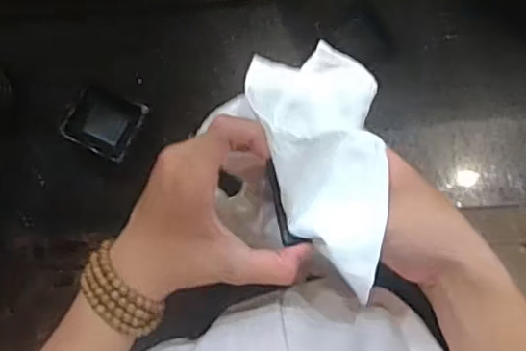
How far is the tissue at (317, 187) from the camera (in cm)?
38.6
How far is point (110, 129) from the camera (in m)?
0.587
